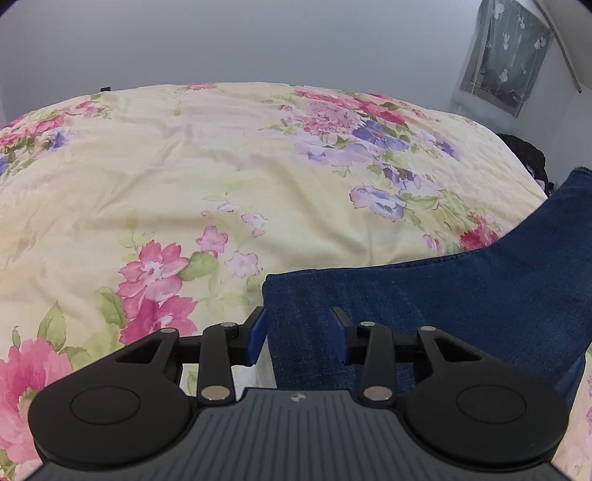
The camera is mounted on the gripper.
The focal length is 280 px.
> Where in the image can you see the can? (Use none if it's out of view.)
none
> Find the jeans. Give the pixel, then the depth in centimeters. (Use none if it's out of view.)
(x=463, y=295), 25.4 cm
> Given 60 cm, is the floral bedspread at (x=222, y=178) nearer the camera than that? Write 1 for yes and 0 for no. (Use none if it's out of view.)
1
